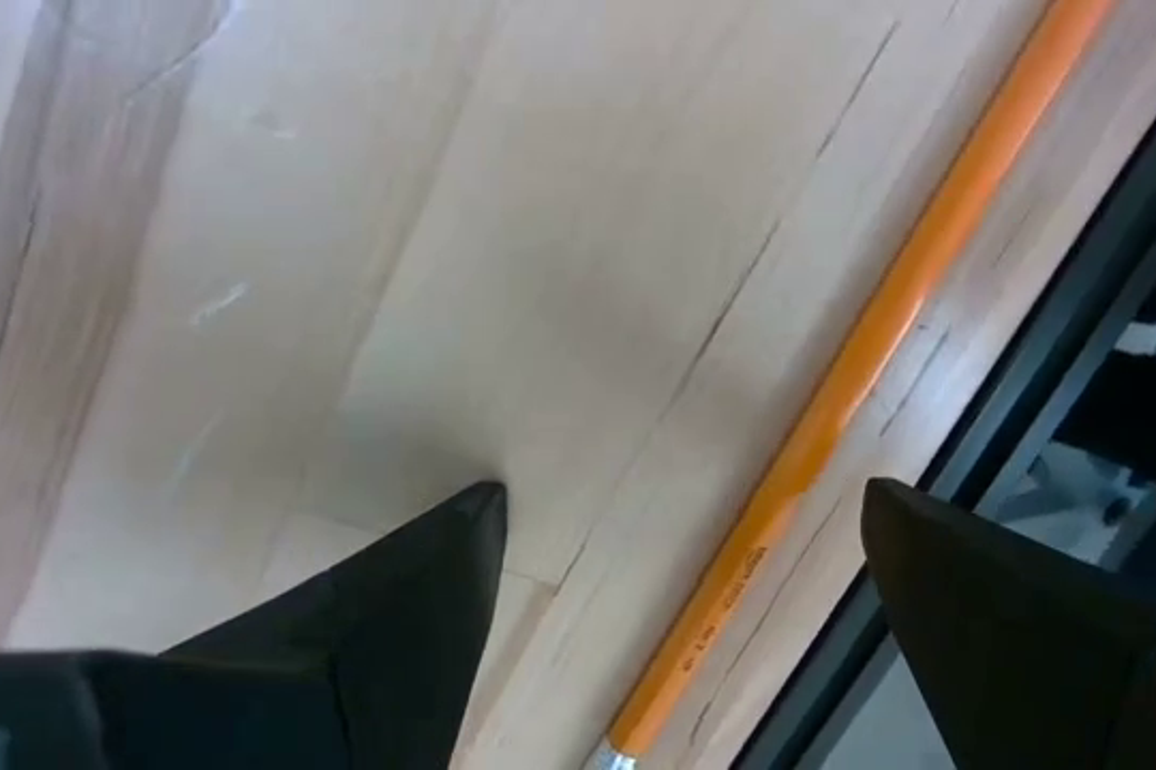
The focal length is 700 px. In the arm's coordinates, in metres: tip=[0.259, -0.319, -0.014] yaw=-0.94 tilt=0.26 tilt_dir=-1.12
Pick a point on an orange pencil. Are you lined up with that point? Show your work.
Orange pencil: pixel (970, 193)
Where the gripper would land: (676, 512)
Gap right in the picture: about 0.034 m
Gap up in the picture: about 0.050 m
Picture right, in the arm's axes = (cos(yaw), sin(yaw)) = (cos(-0.94), sin(-0.94)) = (0.590, -0.808)
Picture up, in the arm's axes = (-sin(yaw), cos(yaw)) = (0.808, 0.590)
Move = gap right * picture right + gap up * picture up = 0.034 * (0.590, -0.808) + 0.050 * (0.808, 0.590) = (0.060, 0.002) m
New position = tip + move = (0.259, -0.319) + (0.060, 0.002) = (0.319, -0.317) m
Length of the move = sqrt(0.060^2 + 0.002^2) = 0.060 m
Lined up (within 0.02 m)? 0.060 >= 0.02, so no
